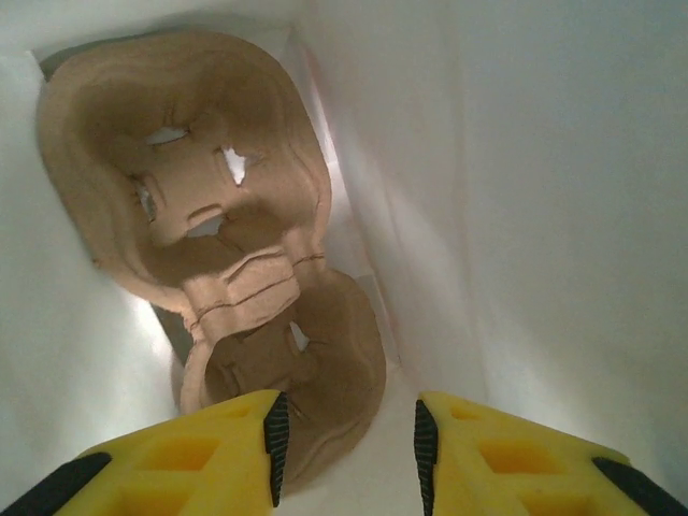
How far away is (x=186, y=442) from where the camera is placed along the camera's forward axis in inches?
2.75

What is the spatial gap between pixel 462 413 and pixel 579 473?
2.3 cm

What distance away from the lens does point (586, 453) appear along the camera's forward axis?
0.062 metres

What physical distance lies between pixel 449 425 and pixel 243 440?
3.5 cm

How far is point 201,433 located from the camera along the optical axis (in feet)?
0.229

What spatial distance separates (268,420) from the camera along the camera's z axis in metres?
0.076

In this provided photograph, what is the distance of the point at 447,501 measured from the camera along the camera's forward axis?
0.065m

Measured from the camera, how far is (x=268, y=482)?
0.076 meters

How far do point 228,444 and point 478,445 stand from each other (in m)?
0.040

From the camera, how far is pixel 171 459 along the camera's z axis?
0.226 ft

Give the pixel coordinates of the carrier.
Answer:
(216, 215)

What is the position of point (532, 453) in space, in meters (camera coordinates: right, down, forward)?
(0.030, 0.032, 0.067)

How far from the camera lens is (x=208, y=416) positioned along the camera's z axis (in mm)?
76

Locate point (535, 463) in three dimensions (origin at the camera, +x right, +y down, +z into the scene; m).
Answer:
(0.031, 0.033, 0.066)
